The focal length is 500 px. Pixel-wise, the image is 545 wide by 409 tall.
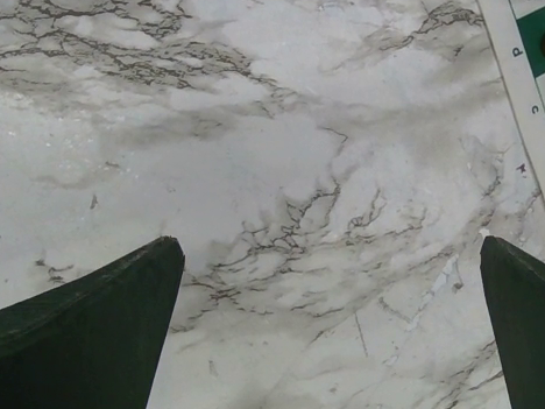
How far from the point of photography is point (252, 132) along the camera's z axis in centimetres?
26.0

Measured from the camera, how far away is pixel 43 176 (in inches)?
9.69

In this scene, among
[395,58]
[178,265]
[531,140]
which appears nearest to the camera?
[178,265]

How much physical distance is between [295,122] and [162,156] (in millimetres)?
68

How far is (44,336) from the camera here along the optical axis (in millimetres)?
90

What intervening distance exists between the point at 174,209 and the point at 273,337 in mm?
88

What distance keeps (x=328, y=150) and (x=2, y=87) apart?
0.151 meters

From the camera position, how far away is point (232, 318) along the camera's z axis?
0.274m

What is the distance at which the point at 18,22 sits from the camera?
0.767 ft

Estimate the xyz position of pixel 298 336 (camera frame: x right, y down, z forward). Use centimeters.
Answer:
(1.6, 7.3, 28.3)

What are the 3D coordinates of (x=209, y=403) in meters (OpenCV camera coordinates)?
(-0.032, 0.105, 0.280)

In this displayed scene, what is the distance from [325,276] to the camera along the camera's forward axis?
28.0cm

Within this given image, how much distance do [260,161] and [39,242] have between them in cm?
10.8

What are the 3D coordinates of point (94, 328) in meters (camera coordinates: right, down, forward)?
(-0.034, 0.024, 0.106)

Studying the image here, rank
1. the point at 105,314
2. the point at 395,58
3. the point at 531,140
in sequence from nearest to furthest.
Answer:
the point at 105,314 < the point at 395,58 < the point at 531,140

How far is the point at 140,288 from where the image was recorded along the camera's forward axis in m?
0.126

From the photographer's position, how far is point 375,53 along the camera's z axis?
26.4 cm

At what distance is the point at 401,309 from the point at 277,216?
0.095 metres

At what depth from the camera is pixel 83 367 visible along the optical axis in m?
0.102

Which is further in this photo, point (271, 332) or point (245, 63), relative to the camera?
point (271, 332)

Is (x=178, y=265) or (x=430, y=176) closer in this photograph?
(x=178, y=265)

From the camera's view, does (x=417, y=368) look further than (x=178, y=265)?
Yes

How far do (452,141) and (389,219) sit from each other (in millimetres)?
59
